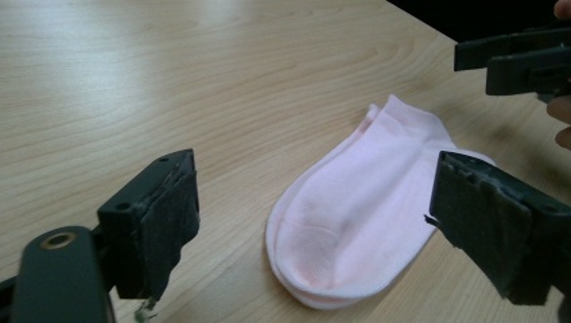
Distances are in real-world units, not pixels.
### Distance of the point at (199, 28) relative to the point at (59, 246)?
10.0 in

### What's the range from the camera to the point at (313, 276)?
5.4 in

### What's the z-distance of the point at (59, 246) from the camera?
2.4 in

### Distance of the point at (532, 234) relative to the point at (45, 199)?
6.9 in

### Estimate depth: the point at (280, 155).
7.4 in

